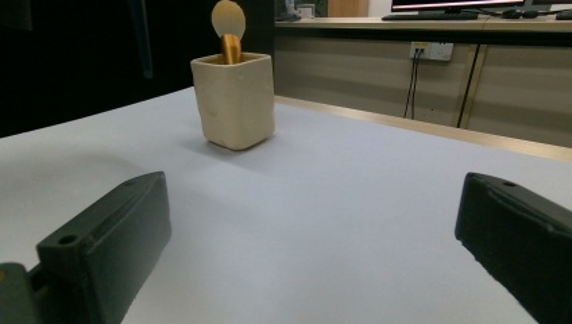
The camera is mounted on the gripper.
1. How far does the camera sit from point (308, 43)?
~1591 millimeters
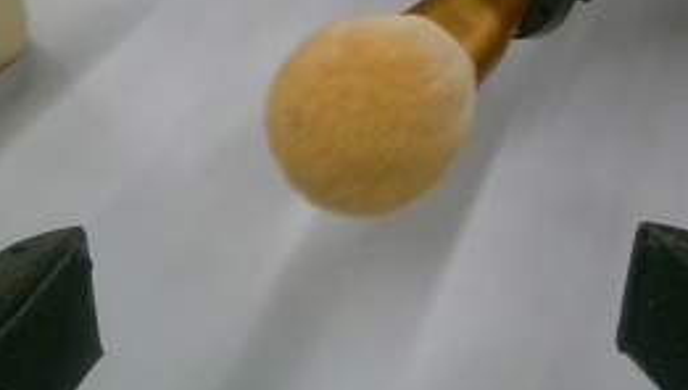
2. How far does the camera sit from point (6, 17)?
~195 millimeters
